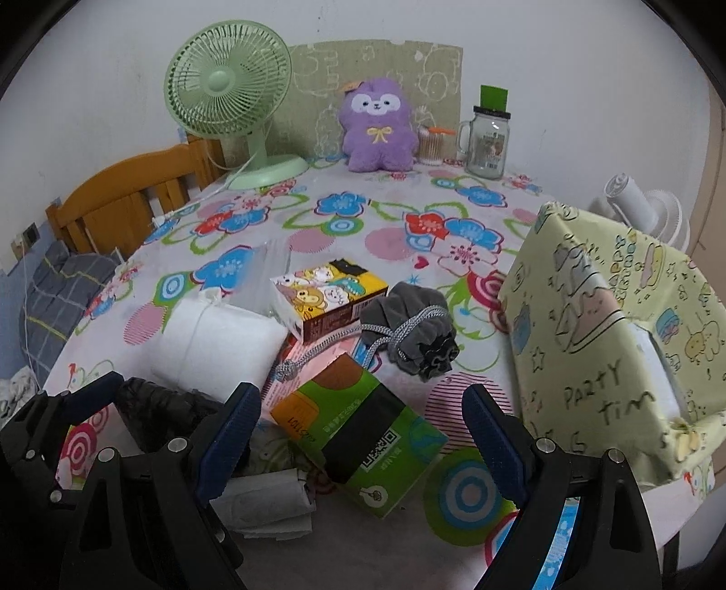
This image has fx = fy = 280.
1. Depth to the spot at pixel <530, 200>, please. Answer in inches. Format: JSON
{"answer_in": 15.3}
2. Which is farther away in this picture, the spot at pixel <240, 435> or the spot at pixel <508, 384>? Format: JSON
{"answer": "spot at pixel <508, 384>"}
3. nearer the camera? the spot at pixel <140, 318> or the spot at pixel <395, 221>
Format: JSON
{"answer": "spot at pixel <140, 318>"}
4. In this picture, how far from the camera is the spot at pixel <453, 266> (inches)? Format: JSON
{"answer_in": 10.0}
5. Under 14 inches from the camera, the spot at pixel <338, 172>? Format: JSON
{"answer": false}
6. Determine the distance from the spot at pixel <395, 221> to the spot at pixel <338, 172>. Answer in inches. Format: JSON
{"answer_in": 9.2}
